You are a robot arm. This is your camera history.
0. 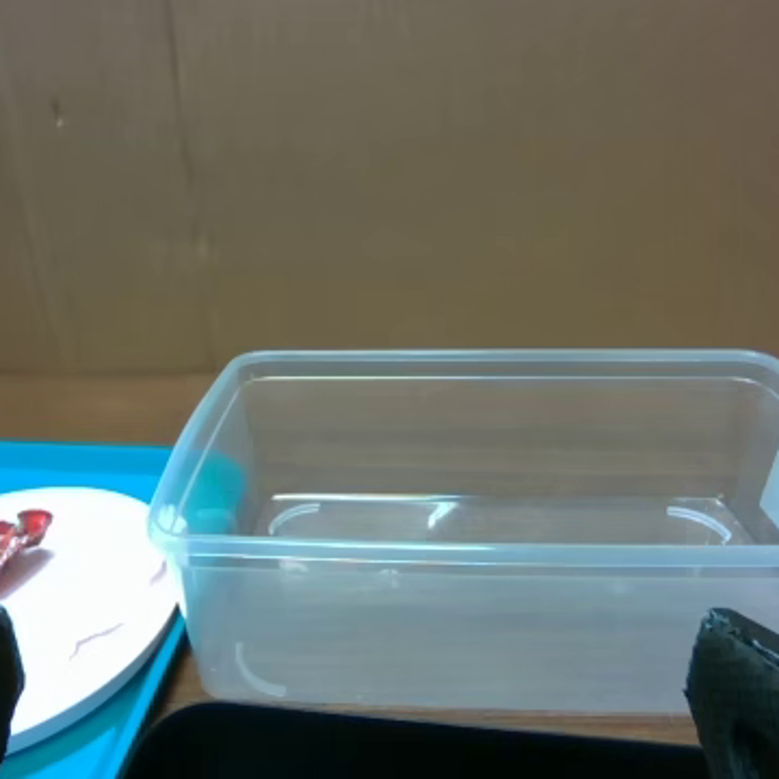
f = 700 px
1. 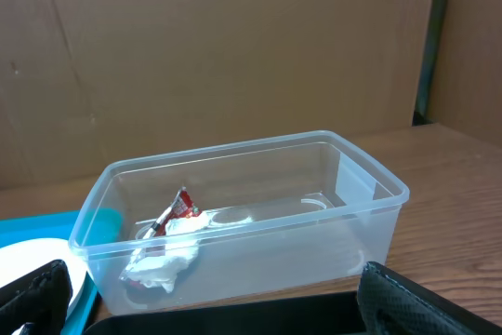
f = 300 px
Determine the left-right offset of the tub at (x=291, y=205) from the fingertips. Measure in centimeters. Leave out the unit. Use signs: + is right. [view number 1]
11.2

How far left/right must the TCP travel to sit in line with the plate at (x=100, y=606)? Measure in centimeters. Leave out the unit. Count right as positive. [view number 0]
-12.7

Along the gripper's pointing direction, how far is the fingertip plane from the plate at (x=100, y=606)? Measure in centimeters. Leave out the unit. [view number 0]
20.1

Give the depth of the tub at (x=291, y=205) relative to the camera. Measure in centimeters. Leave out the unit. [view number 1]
43.9

